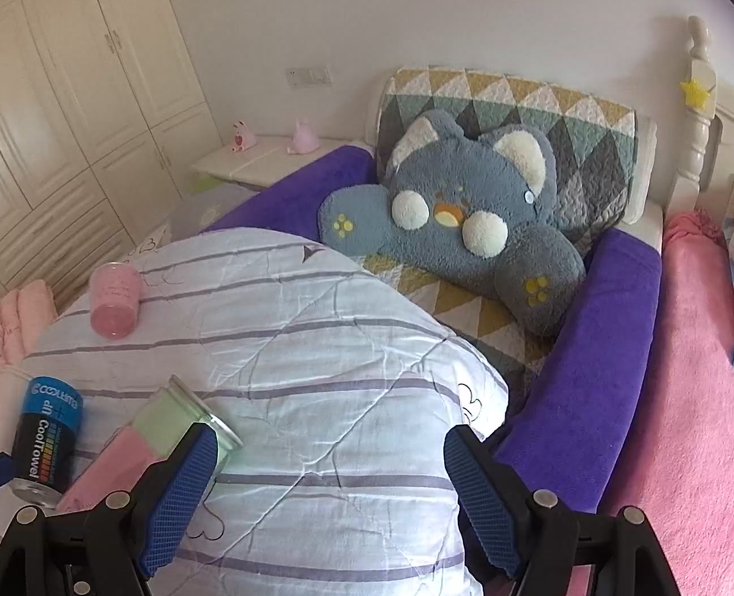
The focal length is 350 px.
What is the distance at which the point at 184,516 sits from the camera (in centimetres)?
7.2

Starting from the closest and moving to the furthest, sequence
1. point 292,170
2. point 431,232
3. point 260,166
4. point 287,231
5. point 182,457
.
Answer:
point 182,457, point 431,232, point 287,231, point 292,170, point 260,166

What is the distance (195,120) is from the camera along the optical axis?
170.3 cm

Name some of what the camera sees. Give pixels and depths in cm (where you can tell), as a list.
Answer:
- pink blanket (703, 460)
- quilt (324, 544): 15.9 cm

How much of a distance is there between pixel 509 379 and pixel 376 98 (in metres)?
0.794

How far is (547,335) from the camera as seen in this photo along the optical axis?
561 mm

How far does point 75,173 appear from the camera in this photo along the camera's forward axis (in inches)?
49.92

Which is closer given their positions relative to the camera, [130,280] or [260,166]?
[130,280]

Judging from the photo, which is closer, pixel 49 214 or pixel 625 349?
pixel 625 349

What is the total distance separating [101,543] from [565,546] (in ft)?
0.333

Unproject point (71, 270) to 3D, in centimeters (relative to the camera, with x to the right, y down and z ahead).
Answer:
(-160.3, -21.2, 141.5)

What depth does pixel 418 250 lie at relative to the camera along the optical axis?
2.492 ft

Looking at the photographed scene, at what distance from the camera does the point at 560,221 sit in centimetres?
64.4

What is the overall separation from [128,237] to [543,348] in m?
2.042

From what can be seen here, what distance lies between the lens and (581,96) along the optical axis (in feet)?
1.910

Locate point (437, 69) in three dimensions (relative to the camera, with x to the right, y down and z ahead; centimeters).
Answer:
(20.4, -62.2, 79.0)

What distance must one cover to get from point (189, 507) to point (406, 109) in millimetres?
927

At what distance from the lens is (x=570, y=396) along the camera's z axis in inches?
13.57
